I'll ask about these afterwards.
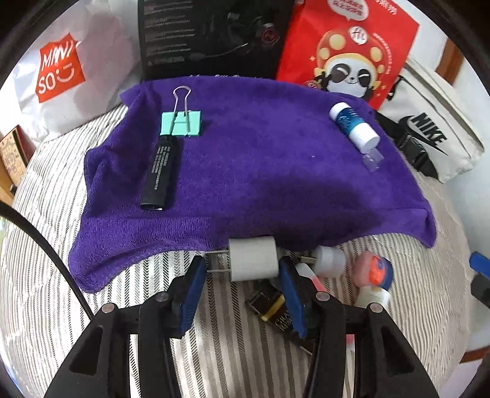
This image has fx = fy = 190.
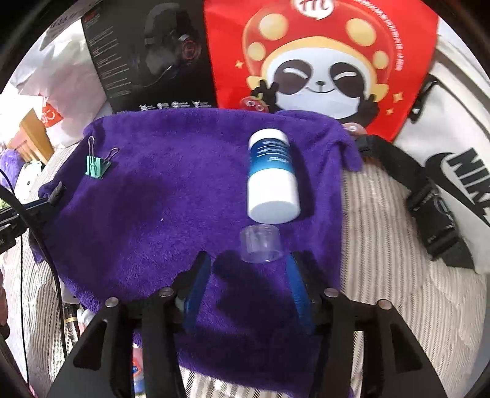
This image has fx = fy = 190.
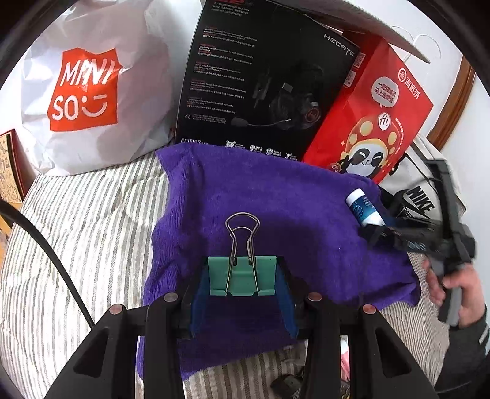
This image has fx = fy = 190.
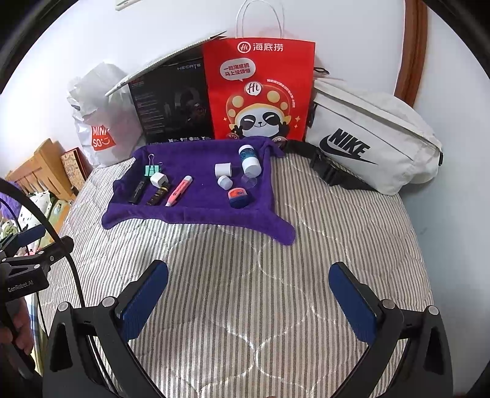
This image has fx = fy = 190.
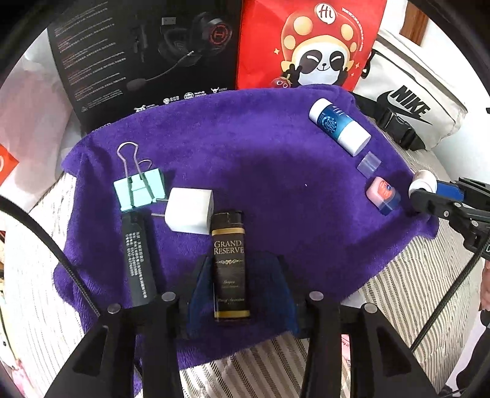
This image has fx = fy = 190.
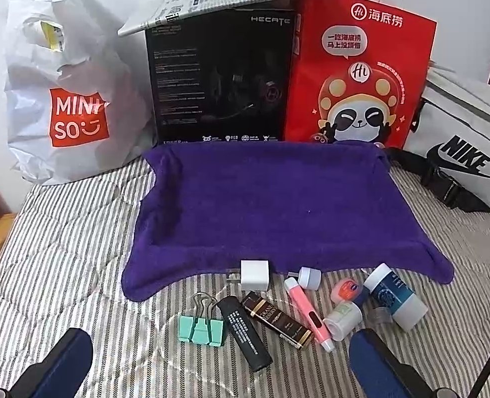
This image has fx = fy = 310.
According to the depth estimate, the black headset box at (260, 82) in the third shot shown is 19 centimetres from the camera.
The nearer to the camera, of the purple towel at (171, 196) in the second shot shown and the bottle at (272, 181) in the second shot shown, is the bottle.
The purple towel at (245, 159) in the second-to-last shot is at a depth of 17 centimetres.
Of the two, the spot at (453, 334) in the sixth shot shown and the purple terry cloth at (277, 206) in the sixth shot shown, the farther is the purple terry cloth at (277, 206) in the sixth shot shown.
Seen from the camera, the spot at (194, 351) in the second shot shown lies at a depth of 10 centimetres.
